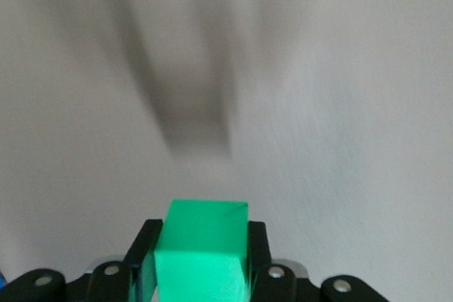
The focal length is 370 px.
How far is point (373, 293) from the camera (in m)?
0.107
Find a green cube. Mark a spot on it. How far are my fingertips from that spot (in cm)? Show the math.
Where the fingertips would meet: at (203, 258), depth ~ 16.4 cm
Green cube: at (201, 248), depth ~ 12.8 cm
Forward = object depth - fingertip depth = 12.8 - 16.4 = -3.6 cm
Right of the fingertips ~ 0.2 cm
Down from the fingertips ~ -1.7 cm
Distance = sqrt(forward**2 + right**2 + down**2) = sqrt((-3.6)**2 + 0.2**2 + (-1.7)**2) = 4.0 cm
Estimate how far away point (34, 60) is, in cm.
18.8
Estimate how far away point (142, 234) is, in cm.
14.6
